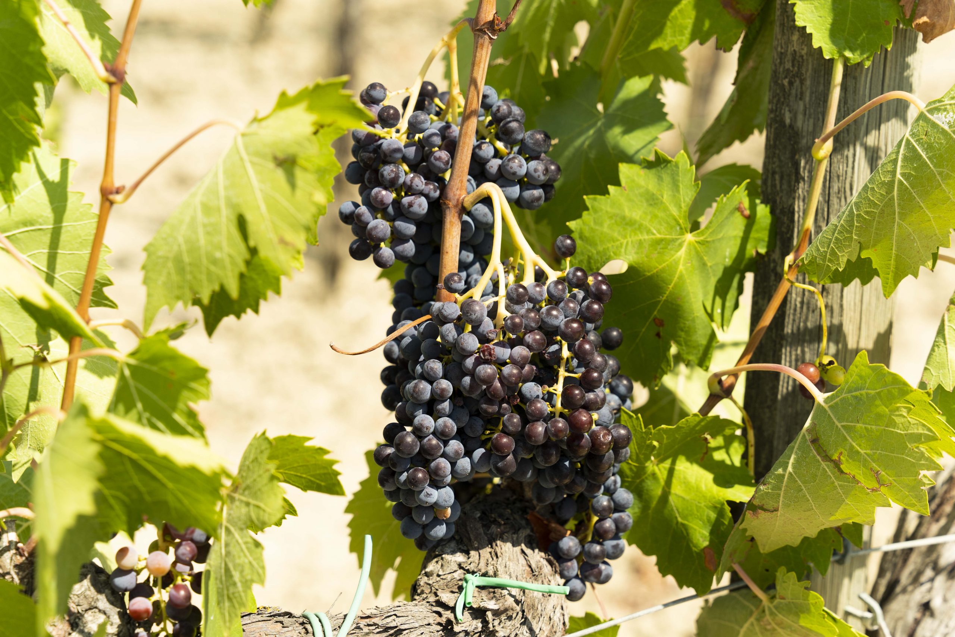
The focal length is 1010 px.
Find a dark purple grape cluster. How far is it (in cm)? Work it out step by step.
Location: (512, 410)
Opposite edges: (460, 272), (572, 596)
Span in the image = √((572 - 460)² + (596 - 272)²) = 343 px
Actual span ≈ 19.4 cm
Depth = focal length × actual span / span in the image = 1010 × 19.4 / 343 = 57.1 cm
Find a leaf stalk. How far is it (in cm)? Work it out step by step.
Location: (165, 156)
Opposite edges: (110, 200), (233, 119)
Span in the image = √((233 - 110)² + (200 - 119)²) = 147 px
Actual span ≈ 7.1 cm
Depth = focal length × actual span / span in the image = 1010 × 7.1 / 147 = 48.8 cm
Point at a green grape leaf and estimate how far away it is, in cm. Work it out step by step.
Location: (252, 208)
Opposite edges: (147, 325), (344, 80)
Span in the image = √((344 - 147)² + (325 - 80)²) = 314 px
Actual span ≈ 15.1 cm
Depth = focal length × actual span / span in the image = 1010 × 15.1 / 314 = 48.6 cm
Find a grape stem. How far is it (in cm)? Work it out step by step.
Location: (794, 255)
Opposite edges: (708, 412), (842, 60)
Span in the image = √((842 - 708)² + (412 - 60)²) = 377 px
Actual span ≈ 24.0 cm
Depth = focal length × actual span / span in the image = 1010 × 24.0 / 377 = 64.3 cm
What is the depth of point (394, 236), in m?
0.61
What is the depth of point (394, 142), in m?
0.59
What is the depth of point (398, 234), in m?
0.60
